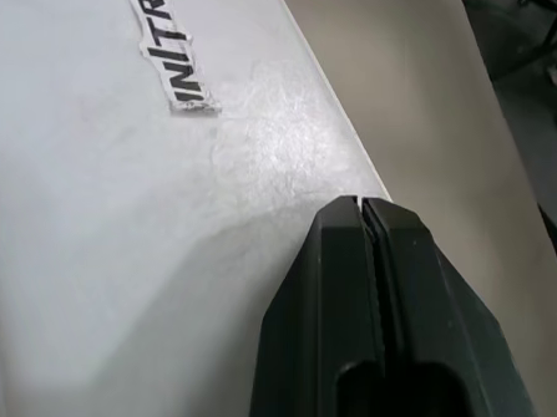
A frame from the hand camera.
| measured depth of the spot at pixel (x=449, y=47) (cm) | 22.4 |
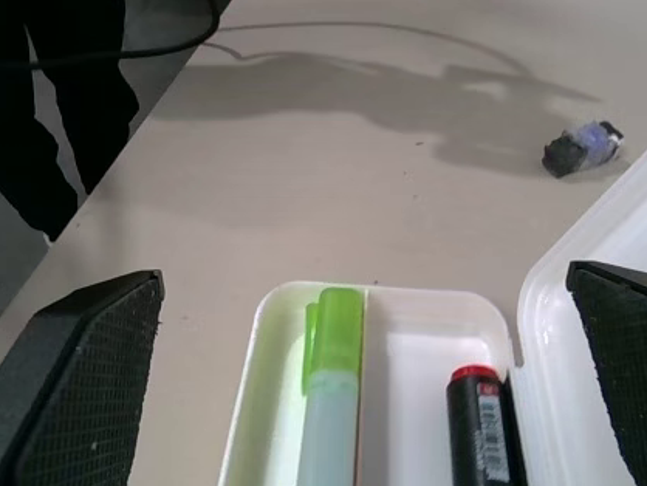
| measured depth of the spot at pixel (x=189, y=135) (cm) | 34.6 |
